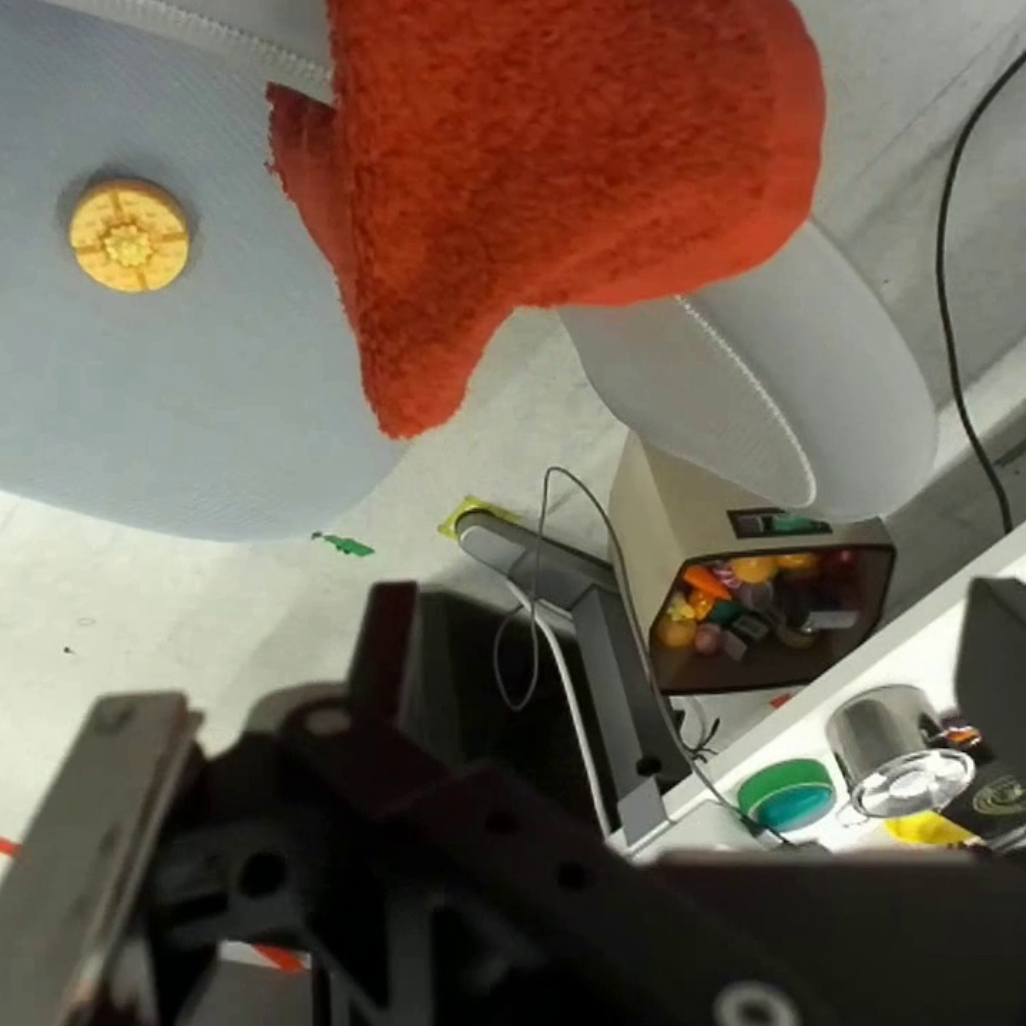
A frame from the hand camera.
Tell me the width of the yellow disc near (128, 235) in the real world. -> Close to 7cm.
